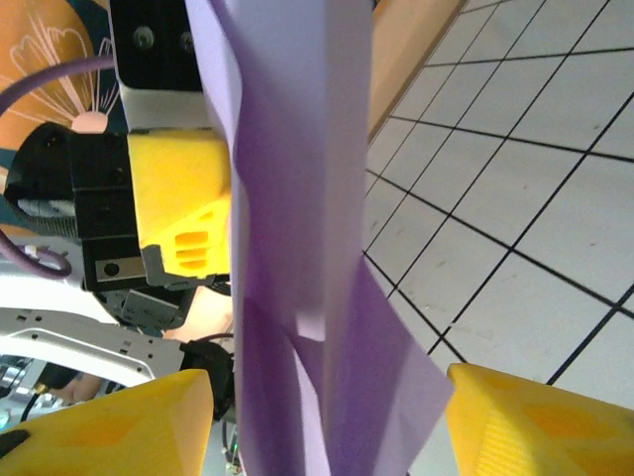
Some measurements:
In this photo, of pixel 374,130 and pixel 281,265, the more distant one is pixel 374,130.
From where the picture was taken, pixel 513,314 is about 31 centimeters away.
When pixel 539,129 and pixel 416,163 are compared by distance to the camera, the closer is pixel 539,129.
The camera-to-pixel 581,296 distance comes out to 27 centimeters.
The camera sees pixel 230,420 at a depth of 51 centimeters.
